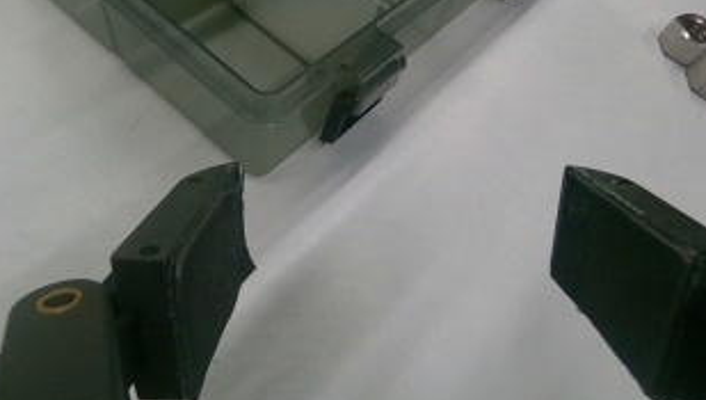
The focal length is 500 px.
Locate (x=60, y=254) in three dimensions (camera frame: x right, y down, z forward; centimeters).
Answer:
(-7.7, 1.5, 13.0)

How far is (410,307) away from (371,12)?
8.5 cm

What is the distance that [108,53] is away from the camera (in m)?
0.163

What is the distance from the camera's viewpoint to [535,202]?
170 millimetres

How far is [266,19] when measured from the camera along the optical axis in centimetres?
17.3

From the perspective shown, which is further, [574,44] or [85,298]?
[574,44]

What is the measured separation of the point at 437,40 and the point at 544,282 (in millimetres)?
103

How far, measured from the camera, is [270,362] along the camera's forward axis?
0.129 m

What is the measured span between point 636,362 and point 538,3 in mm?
191

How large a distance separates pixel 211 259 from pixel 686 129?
205mm

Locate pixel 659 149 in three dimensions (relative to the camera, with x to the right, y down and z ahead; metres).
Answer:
(0.120, -0.020, 0.194)

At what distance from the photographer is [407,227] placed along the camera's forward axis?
0.155 meters

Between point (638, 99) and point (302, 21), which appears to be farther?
point (638, 99)

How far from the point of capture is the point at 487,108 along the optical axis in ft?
0.611

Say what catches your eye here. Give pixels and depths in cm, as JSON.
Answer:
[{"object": "box", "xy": [243, 44], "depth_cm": 17.3}]

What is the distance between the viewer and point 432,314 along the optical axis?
5.67 inches

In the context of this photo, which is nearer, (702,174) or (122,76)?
(122,76)

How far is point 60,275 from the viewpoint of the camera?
0.128 m
